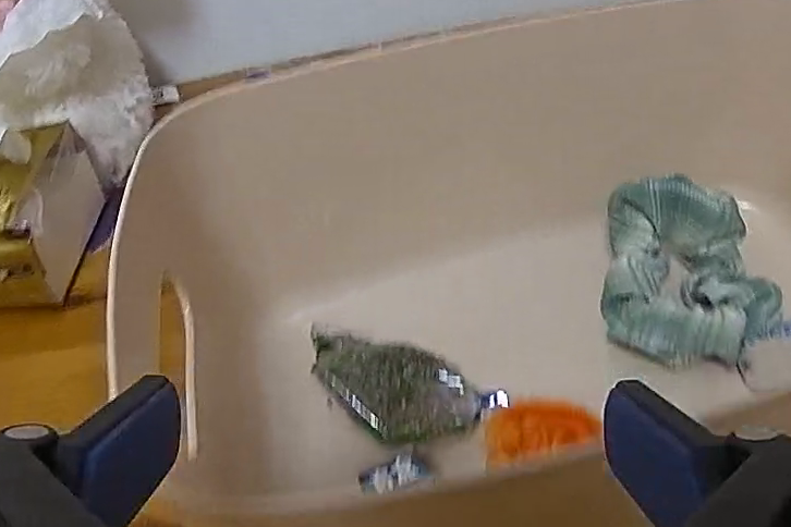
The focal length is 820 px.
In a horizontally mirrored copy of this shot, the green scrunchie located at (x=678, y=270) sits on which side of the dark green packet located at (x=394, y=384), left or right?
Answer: left
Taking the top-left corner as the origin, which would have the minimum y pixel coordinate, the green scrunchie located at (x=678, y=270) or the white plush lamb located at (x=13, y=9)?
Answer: the white plush lamb
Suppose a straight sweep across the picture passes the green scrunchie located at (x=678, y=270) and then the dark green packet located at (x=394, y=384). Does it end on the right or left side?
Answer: left
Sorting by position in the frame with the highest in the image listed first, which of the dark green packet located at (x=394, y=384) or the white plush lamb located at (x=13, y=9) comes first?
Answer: the white plush lamb
